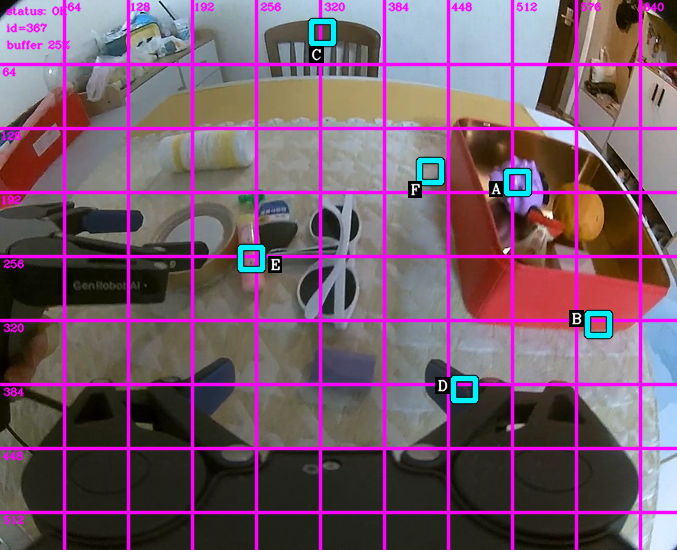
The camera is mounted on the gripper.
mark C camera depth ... 80.1 centimeters
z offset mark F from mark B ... 11.4 centimeters
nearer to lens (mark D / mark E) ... Mark D
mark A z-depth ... 21.8 centimeters
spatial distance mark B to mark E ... 27.4 centimeters
